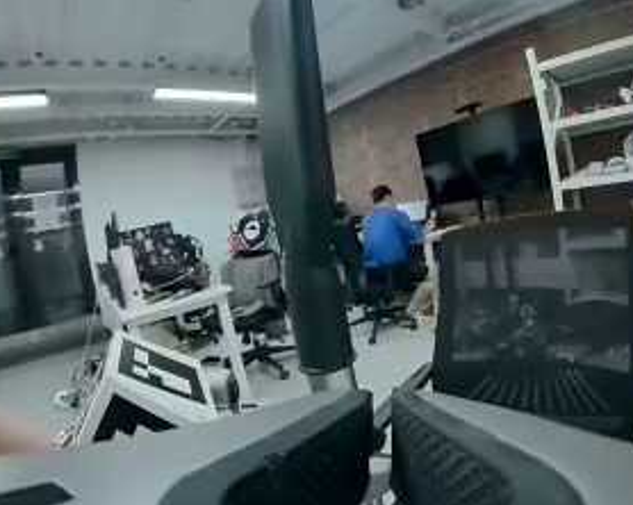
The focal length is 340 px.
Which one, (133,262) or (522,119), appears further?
(522,119)

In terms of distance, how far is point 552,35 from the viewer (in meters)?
2.326

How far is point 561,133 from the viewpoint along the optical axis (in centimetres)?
232.4

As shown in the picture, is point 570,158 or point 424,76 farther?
point 424,76

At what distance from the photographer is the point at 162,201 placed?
5.389 meters

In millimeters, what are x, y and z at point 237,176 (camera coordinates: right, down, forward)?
(-1408, -1326, 6052)

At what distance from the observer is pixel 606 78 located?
203.1 centimetres

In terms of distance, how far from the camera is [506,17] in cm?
257.5

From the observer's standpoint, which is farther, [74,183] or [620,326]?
[74,183]

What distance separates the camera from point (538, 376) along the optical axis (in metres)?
0.665

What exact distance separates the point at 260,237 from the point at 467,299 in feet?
7.062

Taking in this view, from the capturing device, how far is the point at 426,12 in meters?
2.916

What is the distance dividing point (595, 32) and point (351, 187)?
3500mm

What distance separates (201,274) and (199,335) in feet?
6.578

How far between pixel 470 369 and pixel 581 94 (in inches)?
114.82

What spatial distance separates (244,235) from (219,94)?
201.0 cm

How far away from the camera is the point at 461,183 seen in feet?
9.782

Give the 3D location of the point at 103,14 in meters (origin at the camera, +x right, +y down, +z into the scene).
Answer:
(-1.895, -1.943, 2.407)

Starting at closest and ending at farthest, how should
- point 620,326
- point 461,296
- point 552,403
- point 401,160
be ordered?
point 620,326 → point 552,403 → point 461,296 → point 401,160

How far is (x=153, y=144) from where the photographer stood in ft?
17.367

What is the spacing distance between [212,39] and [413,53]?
2.249m

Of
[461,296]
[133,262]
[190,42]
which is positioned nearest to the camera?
[461,296]

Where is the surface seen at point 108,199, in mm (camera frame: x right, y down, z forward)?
(-3182, -757, 4977)
